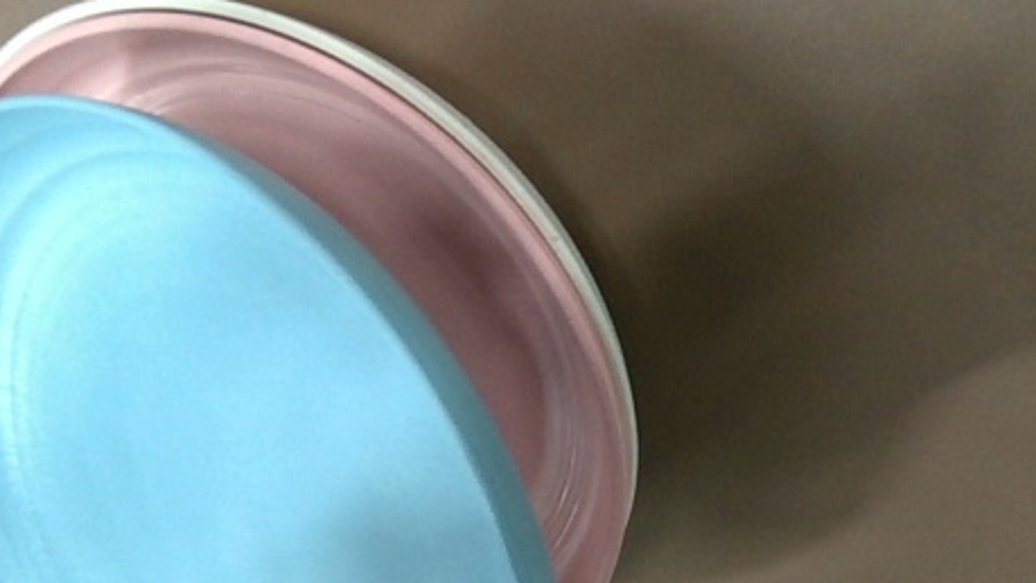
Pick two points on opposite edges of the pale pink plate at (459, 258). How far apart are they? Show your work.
Physical span ≈ 16.3 cm
Edge pixels: (87, 2), (635, 470)
Span in pixels = √((635 − 87)² + (470 − 2)²) = 721 px
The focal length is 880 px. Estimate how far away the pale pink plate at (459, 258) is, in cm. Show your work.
Depth = focal length × physical span / span in pixels = 880 × 16.3 / 721 = 19.9 cm
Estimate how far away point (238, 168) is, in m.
0.133
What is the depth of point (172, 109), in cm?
20.8
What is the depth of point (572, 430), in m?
0.214
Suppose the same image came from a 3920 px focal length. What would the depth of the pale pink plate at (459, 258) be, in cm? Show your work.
Depth = focal length × physical span / span in pixels = 3920 × 16.3 / 721 = 88.6 cm
